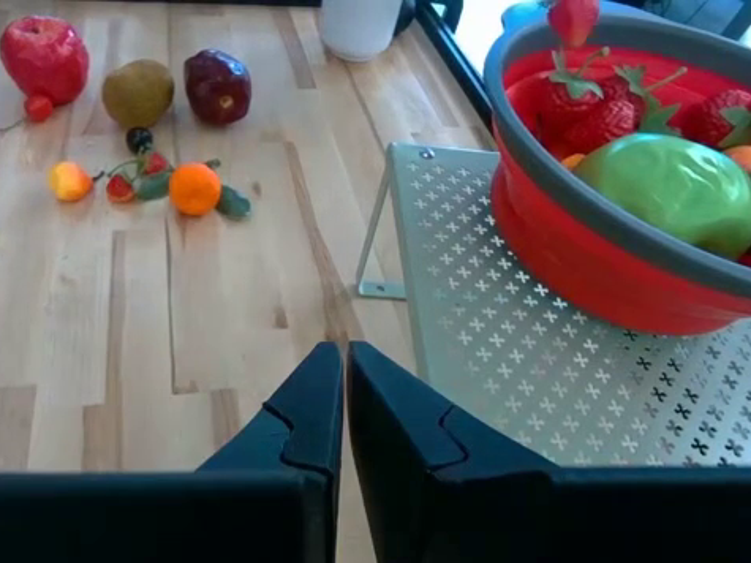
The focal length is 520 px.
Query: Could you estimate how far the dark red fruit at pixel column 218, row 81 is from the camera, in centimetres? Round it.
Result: 49
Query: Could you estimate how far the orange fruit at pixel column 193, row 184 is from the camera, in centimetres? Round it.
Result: 43
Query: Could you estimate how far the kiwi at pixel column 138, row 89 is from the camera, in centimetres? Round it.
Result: 48
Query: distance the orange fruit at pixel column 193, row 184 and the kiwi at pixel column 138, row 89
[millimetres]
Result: 128
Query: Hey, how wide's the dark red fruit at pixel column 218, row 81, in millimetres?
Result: 62
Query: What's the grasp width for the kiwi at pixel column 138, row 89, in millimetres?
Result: 65
